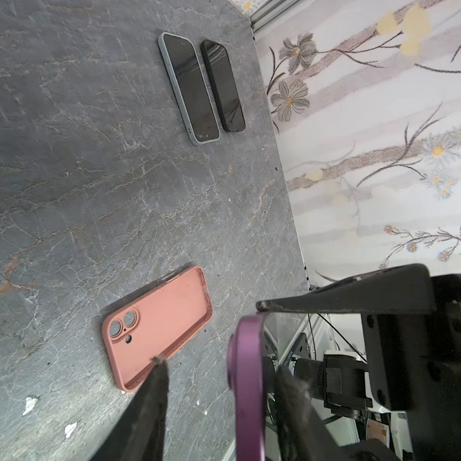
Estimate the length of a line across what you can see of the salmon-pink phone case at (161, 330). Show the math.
Actual span ~ 7.9 cm
Edge pixels: (141, 296), (174, 352)
Span in the image = sqrt((174 - 141)**2 + (352 - 296)**2) = 65 px
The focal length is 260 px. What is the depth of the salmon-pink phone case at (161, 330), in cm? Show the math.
Distance = focal length * actual span / span in the image = 260 * 7.9 / 65 = 31.6 cm
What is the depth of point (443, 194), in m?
0.582
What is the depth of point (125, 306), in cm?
26.1
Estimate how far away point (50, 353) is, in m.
0.210
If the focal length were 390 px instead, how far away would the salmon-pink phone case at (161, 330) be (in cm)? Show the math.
Distance = focal length * actual span / span in the image = 390 * 7.9 / 65 = 47.4 cm
